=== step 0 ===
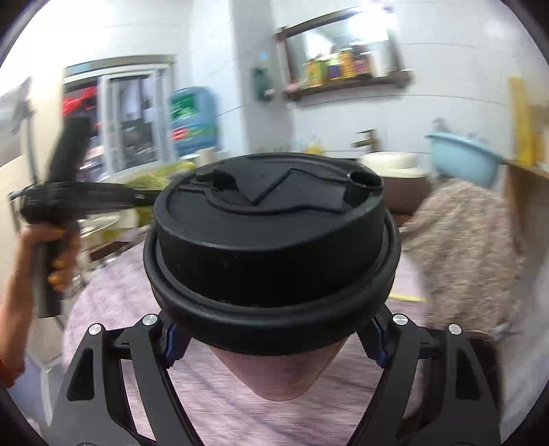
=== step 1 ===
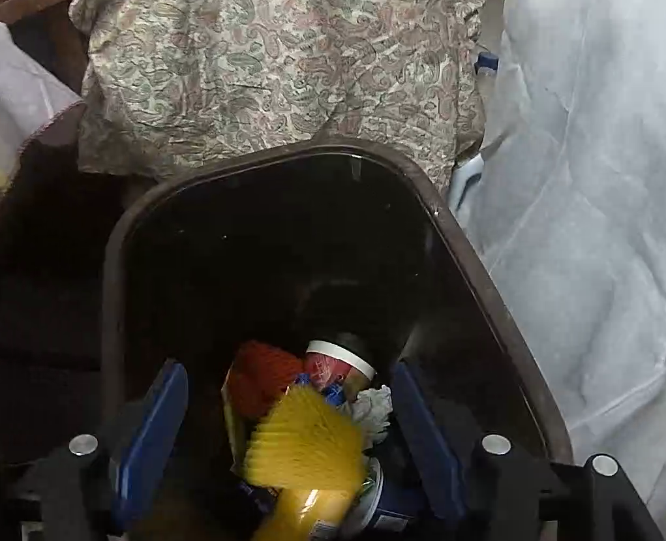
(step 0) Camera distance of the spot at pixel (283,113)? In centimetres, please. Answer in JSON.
{"estimate_cm": 121.6}
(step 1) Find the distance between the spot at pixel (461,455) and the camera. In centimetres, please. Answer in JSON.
{"estimate_cm": 7.5}
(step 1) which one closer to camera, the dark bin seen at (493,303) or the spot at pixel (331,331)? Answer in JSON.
{"estimate": "dark bin seen at (493,303)"}
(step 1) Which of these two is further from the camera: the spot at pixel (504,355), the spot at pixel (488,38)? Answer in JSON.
{"estimate": "spot at pixel (488,38)"}
